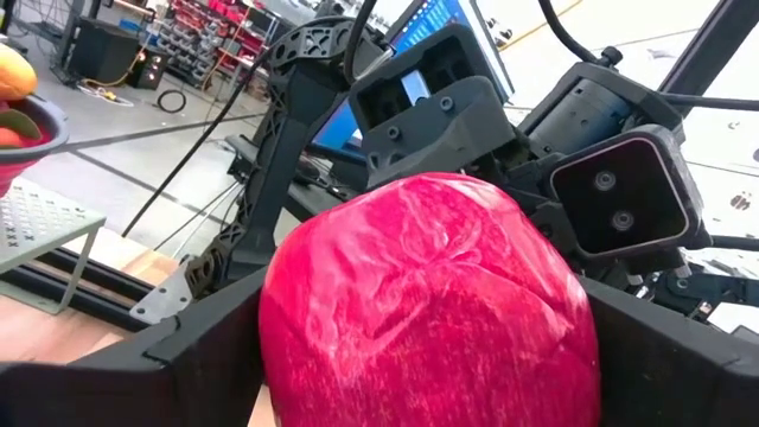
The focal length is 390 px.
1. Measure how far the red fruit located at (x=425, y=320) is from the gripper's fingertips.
About 1.6 inches.
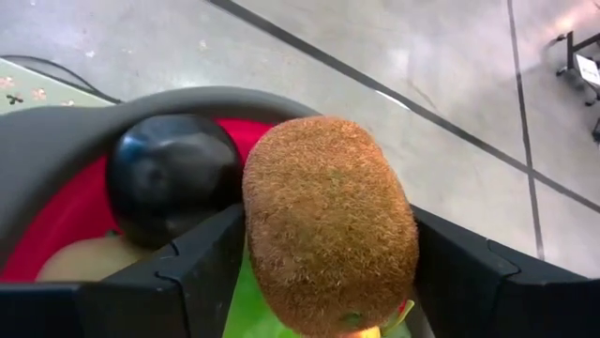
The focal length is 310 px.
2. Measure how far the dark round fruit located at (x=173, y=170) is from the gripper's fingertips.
About 2.3 inches.
